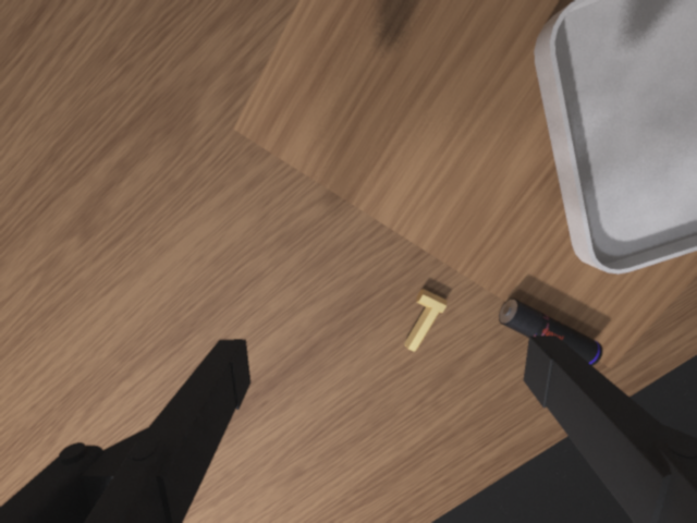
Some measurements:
Prompt: What advance is still needed to bring the fingertips level with the hex key at (426, 317)? Round it.
Response: Approximately 0.10 meters

Prompt: In the direction the fingers point, how far is the battery at (547, 326) ahead of the jaws? Round it.
Response: Approximately 0.09 meters

Prompt: Which side of the fingers is the hex key at (426, 317) on, and how far over? Round it.
Response: 0.04 meters to the right

Prompt: How far in the gripper's pointing direction does the tray at (624, 126) lie beyond the fingertips? Round it.
Response: Approximately 0.11 meters

Prompt: In the gripper frame, how far must I translate up or down so I'm aligned with the tray at (624, 126)? Round it.
Response: 0.08 meters up

